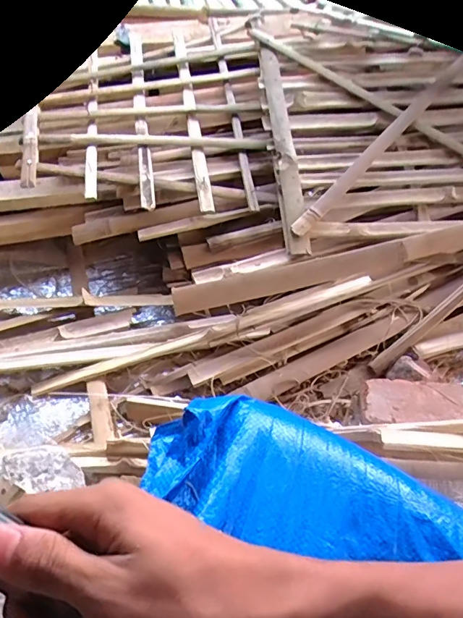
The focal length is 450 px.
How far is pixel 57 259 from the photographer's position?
32.97 inches

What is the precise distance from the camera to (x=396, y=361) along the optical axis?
65.0 centimetres

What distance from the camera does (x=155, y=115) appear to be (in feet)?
2.678

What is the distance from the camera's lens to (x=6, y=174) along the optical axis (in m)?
0.842

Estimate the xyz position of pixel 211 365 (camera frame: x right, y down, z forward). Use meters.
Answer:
(-0.029, 0.083, 0.667)

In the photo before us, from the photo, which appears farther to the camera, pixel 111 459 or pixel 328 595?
pixel 111 459

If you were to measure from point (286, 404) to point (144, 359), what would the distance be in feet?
0.712

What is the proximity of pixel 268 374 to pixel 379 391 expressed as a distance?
0.502 ft

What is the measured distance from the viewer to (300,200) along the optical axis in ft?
2.263

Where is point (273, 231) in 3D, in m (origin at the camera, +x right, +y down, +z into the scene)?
(0.067, -0.123, 0.718)

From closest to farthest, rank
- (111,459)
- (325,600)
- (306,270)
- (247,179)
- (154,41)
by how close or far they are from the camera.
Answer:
(325,600), (111,459), (306,270), (247,179), (154,41)

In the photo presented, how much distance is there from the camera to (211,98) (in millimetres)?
865

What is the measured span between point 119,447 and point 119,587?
400mm

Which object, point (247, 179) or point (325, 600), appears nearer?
point (325, 600)

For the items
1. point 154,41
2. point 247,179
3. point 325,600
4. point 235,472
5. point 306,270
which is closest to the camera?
point 325,600

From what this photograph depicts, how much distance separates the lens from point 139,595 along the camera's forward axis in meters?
0.187

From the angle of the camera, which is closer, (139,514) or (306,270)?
(139,514)

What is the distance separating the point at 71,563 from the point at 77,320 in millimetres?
568

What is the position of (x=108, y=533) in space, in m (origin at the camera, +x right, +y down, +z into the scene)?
(-0.056, 0.102, 0.206)

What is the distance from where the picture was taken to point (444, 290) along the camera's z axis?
2.362 ft

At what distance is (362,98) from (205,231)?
378mm

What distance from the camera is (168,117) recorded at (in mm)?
825

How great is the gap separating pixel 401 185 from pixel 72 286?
1.923 feet
